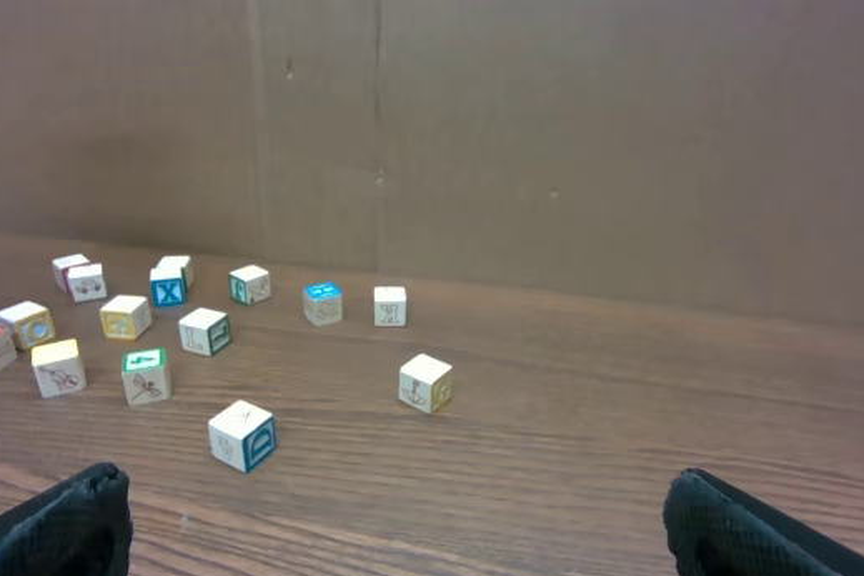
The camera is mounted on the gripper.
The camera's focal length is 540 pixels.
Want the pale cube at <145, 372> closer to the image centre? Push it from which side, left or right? Left
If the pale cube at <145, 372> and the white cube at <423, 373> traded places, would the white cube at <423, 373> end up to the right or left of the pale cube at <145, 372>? Left
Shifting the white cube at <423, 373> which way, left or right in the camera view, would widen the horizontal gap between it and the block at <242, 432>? Right
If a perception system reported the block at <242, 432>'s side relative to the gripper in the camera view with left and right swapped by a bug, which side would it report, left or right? Right
